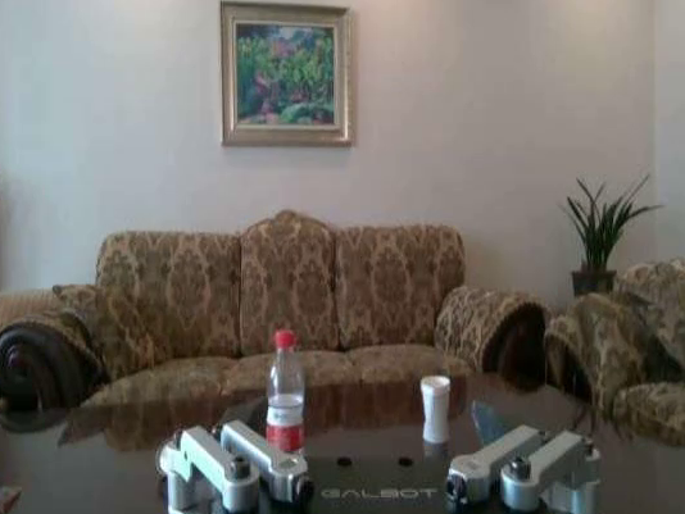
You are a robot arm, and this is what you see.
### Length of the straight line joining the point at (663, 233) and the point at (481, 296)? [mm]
1833 mm

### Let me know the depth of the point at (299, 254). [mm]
2336 mm

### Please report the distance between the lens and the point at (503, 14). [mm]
2815 mm

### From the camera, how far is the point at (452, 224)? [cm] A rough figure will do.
274 cm

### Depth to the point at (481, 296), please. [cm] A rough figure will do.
200 cm

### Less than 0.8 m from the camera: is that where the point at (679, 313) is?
no

